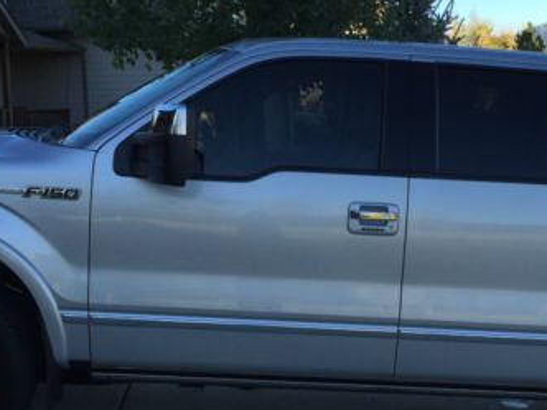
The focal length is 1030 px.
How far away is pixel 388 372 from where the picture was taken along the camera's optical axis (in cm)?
458

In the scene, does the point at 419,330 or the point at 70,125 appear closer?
the point at 419,330

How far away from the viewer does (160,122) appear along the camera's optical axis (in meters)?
4.57

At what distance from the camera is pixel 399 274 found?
448 centimetres

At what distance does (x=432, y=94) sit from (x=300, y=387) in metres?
1.46

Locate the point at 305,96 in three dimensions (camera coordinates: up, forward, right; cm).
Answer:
(49, 470, 15)

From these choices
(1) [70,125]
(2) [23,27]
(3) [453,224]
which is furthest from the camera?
(2) [23,27]

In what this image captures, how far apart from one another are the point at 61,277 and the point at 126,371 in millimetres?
519

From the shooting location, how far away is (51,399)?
16.0 feet

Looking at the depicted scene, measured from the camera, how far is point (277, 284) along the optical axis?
451 cm

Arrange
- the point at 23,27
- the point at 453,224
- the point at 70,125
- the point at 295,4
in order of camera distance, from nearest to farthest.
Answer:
the point at 453,224, the point at 70,125, the point at 295,4, the point at 23,27

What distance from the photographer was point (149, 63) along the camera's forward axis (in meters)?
13.3

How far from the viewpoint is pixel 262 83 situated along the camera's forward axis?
4708 millimetres

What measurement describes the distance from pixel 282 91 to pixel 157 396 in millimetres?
2283

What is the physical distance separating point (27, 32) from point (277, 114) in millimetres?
23470

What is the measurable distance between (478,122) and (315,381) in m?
1.39

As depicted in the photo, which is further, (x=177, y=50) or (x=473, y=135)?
(x=177, y=50)

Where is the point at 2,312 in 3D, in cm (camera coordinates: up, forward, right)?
(-47, 466, -118)

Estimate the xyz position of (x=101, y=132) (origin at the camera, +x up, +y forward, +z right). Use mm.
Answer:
(321, 4726, -761)

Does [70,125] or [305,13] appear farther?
[305,13]

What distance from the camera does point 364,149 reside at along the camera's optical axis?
4.60 metres

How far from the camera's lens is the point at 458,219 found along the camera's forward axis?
444 cm

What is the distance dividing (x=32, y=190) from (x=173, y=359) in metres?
0.96
